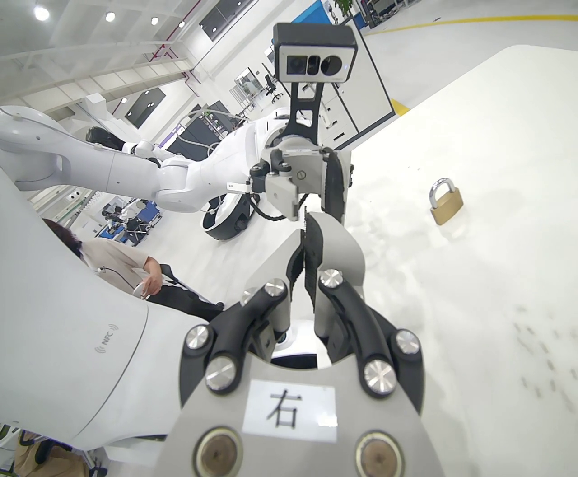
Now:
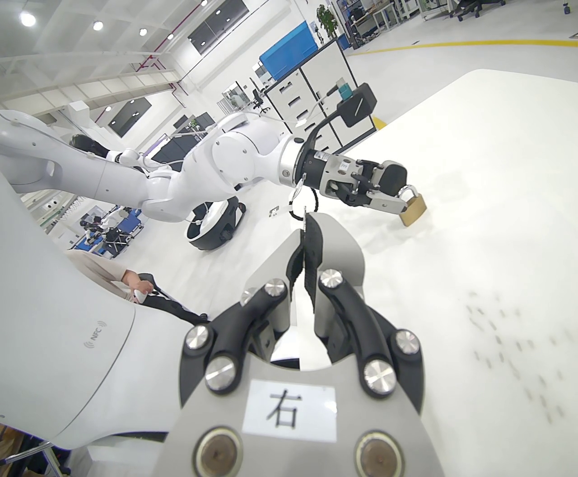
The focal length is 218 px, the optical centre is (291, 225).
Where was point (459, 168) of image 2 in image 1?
[500, 157]
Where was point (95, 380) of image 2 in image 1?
[108, 383]
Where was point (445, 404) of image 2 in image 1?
[483, 432]
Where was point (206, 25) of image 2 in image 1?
[217, 11]
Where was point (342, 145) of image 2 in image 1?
[358, 131]
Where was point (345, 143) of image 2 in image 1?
[361, 129]
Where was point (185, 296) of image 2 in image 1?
[202, 286]
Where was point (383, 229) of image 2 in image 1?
[411, 226]
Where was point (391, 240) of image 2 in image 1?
[421, 240]
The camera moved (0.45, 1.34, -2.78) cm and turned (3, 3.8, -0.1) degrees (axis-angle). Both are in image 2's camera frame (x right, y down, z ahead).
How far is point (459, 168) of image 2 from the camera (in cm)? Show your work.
In image 1: (500, 157)
Lens distortion: too large to triangulate
Depth ≈ 34.3 cm
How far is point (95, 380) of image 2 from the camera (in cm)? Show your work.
In image 1: (108, 383)
Lens distortion: too large to triangulate
Depth ≈ 25.6 cm
